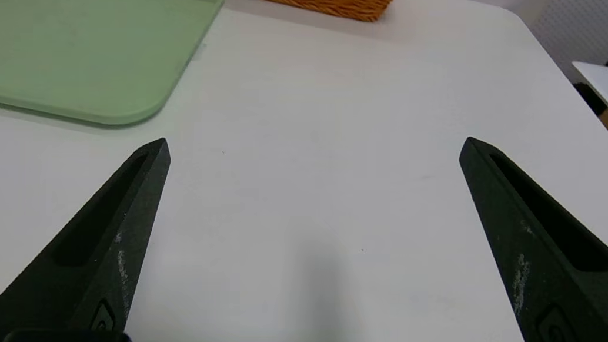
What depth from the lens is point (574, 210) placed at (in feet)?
0.959

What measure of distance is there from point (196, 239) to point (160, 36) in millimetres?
223

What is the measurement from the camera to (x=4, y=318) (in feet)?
0.204

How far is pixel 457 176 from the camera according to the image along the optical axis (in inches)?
11.46

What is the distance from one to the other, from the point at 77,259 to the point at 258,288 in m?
0.122

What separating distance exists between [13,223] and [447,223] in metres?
0.251

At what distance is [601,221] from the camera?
0.951 feet

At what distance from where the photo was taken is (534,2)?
60.0 cm

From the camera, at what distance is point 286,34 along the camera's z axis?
1.313 feet

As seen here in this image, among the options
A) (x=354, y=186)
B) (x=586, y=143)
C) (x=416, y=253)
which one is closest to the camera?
(x=416, y=253)

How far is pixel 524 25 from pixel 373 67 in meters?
0.328

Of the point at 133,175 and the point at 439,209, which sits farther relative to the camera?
the point at 439,209

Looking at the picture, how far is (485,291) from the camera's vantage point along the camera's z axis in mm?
222

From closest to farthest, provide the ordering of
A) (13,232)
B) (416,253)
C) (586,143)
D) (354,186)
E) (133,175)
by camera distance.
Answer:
(133,175)
(13,232)
(416,253)
(354,186)
(586,143)

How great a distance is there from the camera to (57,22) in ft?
1.057

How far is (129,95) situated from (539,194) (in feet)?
0.866

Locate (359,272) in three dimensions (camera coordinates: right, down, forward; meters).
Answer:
(0.030, 0.055, 0.212)

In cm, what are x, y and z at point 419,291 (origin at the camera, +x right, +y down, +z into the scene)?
(6.2, 6.5, 21.2)

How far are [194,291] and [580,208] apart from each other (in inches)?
11.13

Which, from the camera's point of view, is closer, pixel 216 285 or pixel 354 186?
pixel 216 285

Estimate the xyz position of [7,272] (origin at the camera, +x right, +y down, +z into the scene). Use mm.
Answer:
(-138, 47, 168)

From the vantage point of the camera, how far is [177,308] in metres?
0.175

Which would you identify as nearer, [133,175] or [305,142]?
[133,175]
